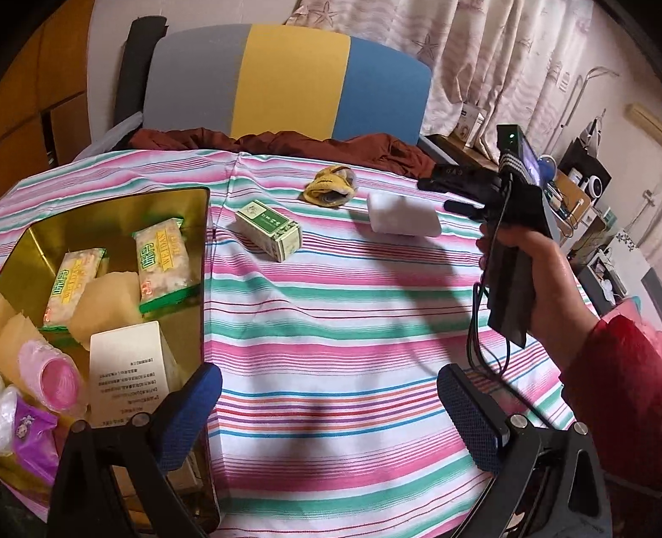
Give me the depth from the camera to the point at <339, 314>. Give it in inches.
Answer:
8.8 inches
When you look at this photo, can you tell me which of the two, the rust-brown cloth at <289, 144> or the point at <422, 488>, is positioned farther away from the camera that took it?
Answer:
The rust-brown cloth at <289, 144>
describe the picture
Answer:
A person in a red sleeve holds a black handheld device over a surface covered in striped cloth, with a gold tray of packaged items on the left and black gripper jaws at the bottom.
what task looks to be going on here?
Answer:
Probably sorting items into or out of a tray
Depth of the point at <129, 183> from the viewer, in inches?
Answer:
11.5 inches
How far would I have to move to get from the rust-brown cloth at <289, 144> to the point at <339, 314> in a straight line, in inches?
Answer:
14.6 inches
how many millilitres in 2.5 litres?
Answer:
2500 mL
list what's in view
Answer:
A gold tray of packets and boxes, a small green and white box, a white rectangular item, a yellow and dark item, a striped cloth, a brown cloth, a striped seat back, curtains, and a hand holding a black device.
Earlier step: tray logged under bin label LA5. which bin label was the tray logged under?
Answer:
The tray was logged under bin label LA5.
